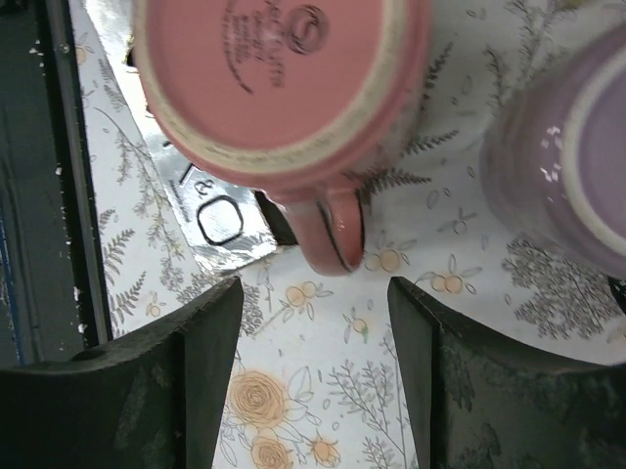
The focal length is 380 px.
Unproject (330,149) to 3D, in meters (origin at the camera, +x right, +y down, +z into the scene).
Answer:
(0.003, -0.023, 0.099)

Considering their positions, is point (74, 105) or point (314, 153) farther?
point (74, 105)

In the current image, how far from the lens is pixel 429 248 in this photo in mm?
210

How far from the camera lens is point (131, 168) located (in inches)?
9.80

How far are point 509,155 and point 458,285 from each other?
87 millimetres

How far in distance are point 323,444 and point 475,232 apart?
163mm

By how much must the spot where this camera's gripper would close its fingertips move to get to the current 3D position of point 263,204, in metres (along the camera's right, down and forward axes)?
(-0.025, -0.036, 0.041)

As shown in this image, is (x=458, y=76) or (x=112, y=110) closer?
(x=458, y=76)

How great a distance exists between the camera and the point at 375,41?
0.093 m

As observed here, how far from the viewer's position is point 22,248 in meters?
0.280

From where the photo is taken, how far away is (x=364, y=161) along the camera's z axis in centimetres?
11.2

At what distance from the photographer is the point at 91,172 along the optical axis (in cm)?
25.8

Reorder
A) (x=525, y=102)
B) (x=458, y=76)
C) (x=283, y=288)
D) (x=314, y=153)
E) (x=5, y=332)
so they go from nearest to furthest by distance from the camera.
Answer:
(x=314, y=153) < (x=525, y=102) < (x=458, y=76) < (x=283, y=288) < (x=5, y=332)

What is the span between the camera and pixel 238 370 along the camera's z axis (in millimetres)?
252

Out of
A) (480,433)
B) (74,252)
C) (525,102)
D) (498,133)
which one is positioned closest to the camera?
(480,433)

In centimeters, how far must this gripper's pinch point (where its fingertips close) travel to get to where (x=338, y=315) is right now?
8.5

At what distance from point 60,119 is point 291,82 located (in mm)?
232

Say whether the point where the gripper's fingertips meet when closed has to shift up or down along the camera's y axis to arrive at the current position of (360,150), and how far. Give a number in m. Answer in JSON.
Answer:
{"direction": "up", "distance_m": 0.043}

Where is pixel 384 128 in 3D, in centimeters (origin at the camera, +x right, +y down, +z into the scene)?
(1.8, -2.9, 10.0)

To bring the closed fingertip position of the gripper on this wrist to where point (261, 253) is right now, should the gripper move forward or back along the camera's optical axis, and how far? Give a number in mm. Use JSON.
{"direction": "forward", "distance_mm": 42}

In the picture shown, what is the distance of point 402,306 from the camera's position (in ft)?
0.421

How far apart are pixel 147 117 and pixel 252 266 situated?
0.102 m

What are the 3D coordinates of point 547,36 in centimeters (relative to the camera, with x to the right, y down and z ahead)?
(11.1, -9.7, 18.2)

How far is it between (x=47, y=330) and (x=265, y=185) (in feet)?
0.896

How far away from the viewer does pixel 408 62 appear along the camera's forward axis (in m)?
0.093

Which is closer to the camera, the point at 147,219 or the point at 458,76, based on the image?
the point at 458,76
